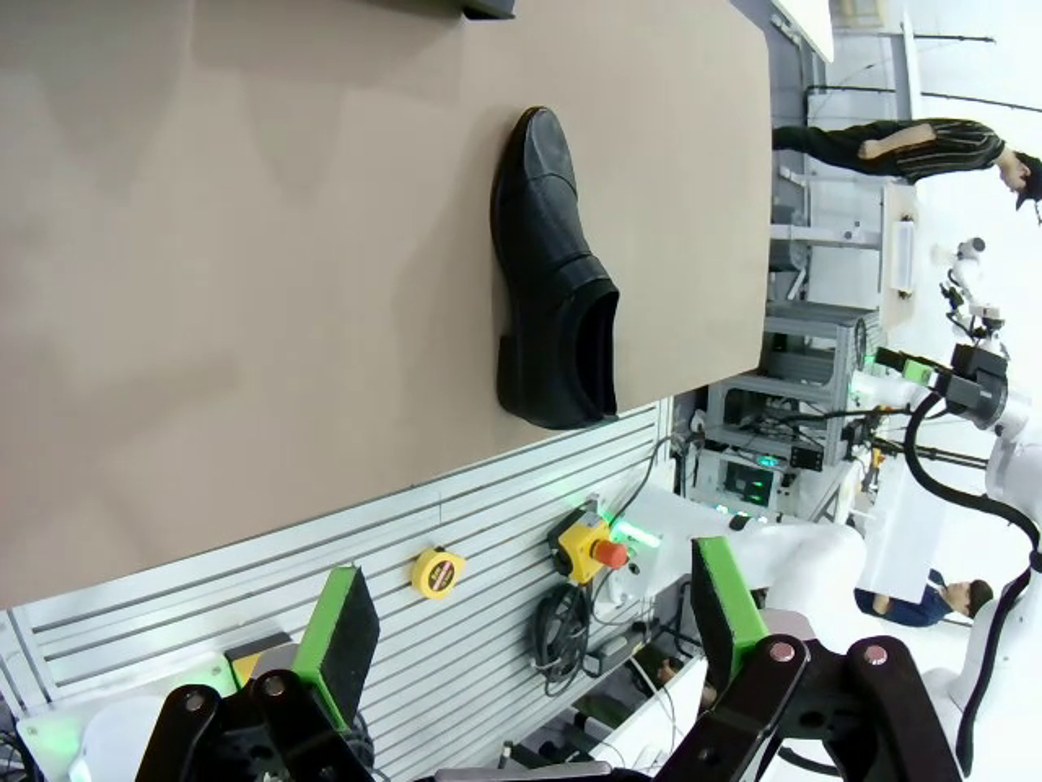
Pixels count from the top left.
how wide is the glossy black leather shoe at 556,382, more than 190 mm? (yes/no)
No
